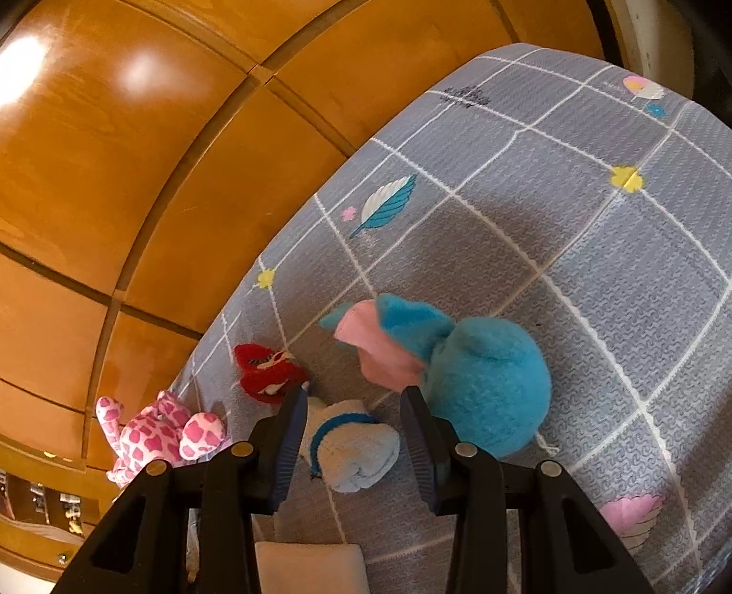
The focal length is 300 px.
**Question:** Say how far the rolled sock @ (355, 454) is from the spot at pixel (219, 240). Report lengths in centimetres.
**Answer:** 34.5 cm

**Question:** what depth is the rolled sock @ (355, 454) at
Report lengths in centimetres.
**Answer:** 14.5 cm

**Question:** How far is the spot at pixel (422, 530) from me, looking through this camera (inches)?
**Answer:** 5.3 in

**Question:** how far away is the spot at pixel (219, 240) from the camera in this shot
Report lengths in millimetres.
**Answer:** 372 mm

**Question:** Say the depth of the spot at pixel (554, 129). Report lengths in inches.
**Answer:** 7.3 in

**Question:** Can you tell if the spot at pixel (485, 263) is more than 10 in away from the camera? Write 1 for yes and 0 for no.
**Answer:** 0

